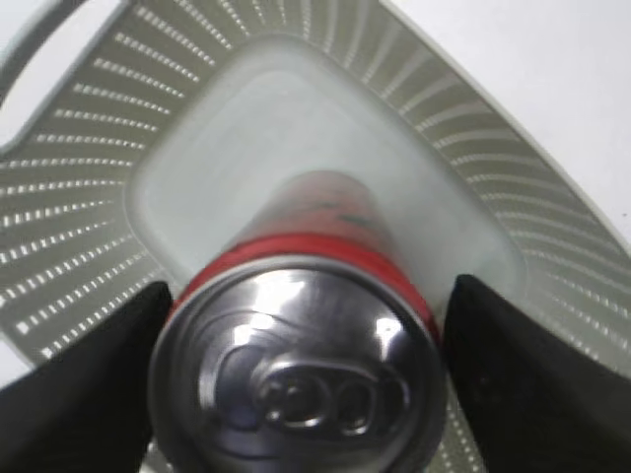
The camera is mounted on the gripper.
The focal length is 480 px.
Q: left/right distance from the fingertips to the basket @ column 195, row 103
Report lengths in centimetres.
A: 5.3 centimetres left.
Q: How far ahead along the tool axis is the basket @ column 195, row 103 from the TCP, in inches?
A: Roughly 5.3 inches.
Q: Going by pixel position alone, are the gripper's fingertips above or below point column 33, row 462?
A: Above.
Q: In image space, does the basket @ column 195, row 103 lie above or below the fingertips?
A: Above.
